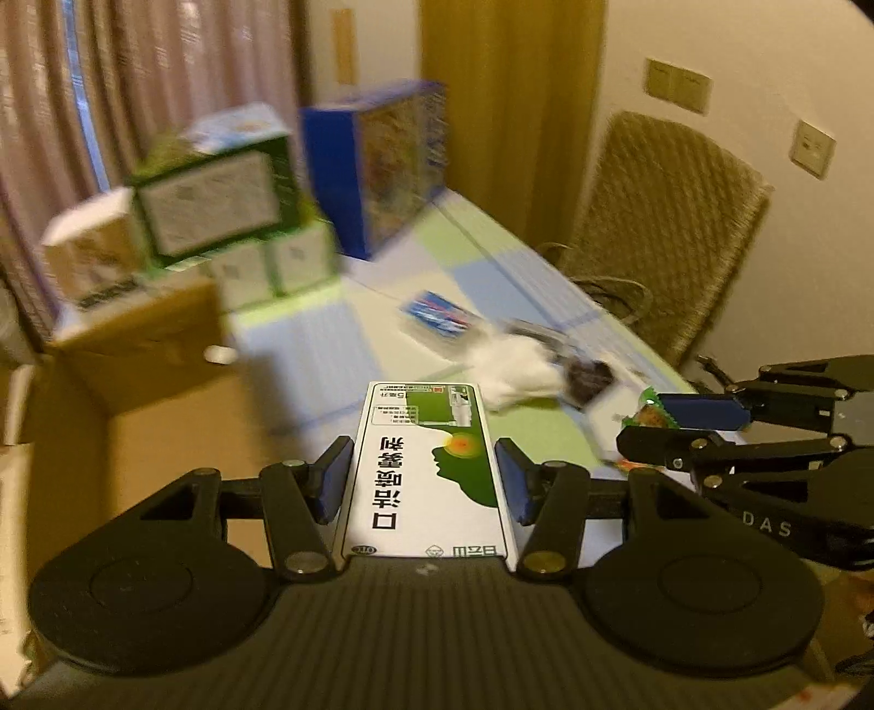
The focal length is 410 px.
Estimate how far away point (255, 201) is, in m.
0.438
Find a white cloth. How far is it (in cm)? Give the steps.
Location: (511, 368)
Endpoints: (470, 378), (550, 359)
Span in the image = √((550 − 470)² + (378 − 359)²) = 82 px
True span ≈ 8.4 cm
Distance from the camera = focal length × true span ÷ span in the image = 410 × 8.4 ÷ 82 = 42.0 cm
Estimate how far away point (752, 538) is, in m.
0.052
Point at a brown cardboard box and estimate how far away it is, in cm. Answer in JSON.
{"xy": [129, 408], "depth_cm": 38.3}
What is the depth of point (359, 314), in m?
0.512
